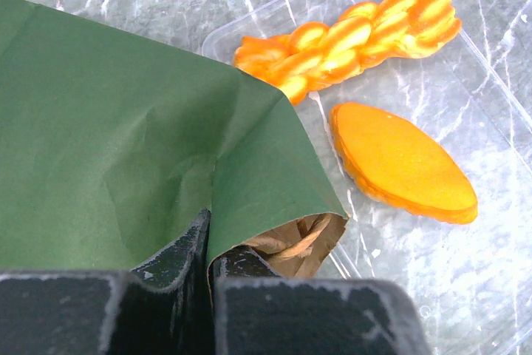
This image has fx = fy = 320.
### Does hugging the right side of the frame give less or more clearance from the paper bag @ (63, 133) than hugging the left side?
more

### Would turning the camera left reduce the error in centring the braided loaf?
no

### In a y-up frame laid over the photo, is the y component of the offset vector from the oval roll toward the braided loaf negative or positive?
positive

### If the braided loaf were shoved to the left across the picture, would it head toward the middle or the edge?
the middle

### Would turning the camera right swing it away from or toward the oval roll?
toward

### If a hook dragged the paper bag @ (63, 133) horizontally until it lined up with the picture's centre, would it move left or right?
right

